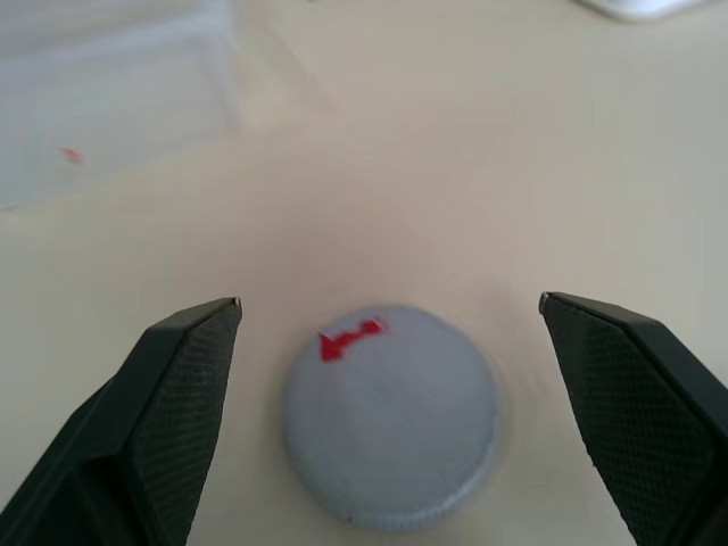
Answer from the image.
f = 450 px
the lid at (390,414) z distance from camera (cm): 10.0
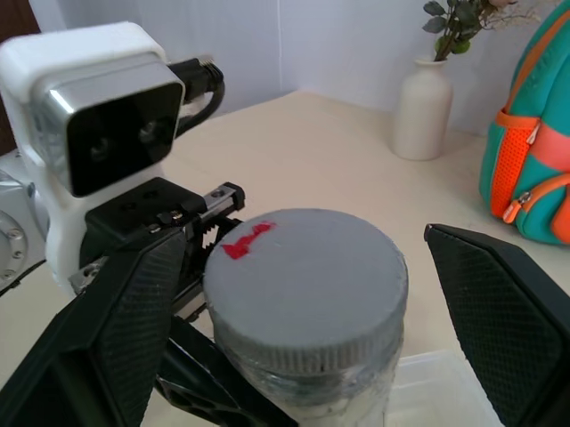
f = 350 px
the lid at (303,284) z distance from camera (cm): 7.8
